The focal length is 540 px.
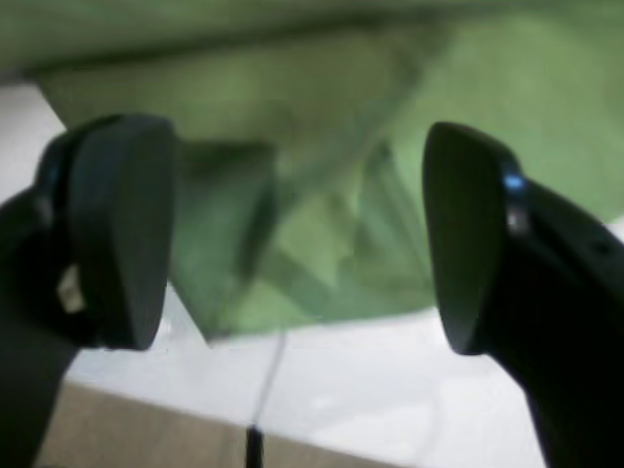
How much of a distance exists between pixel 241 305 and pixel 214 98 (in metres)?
0.07

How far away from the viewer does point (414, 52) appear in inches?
6.94

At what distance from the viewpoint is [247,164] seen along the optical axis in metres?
0.18

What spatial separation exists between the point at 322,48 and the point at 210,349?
11.0 centimetres

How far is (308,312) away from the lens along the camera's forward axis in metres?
0.19

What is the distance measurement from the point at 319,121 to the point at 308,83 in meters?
0.01

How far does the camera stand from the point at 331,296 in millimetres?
190

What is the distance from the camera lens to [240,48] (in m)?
0.17

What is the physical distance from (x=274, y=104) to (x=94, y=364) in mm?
108

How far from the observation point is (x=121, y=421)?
103.8 centimetres

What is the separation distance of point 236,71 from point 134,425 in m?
1.02

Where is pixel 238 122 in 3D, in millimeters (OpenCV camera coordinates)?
(-24, -37, 174)

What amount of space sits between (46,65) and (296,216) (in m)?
0.10

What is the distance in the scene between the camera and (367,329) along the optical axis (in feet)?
0.64

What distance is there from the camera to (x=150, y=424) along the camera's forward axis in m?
1.05

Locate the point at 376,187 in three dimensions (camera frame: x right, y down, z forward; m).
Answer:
(0.022, -0.016, 0.182)

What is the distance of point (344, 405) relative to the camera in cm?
20.0

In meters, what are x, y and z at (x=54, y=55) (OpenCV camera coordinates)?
(-0.082, -0.057, 0.163)
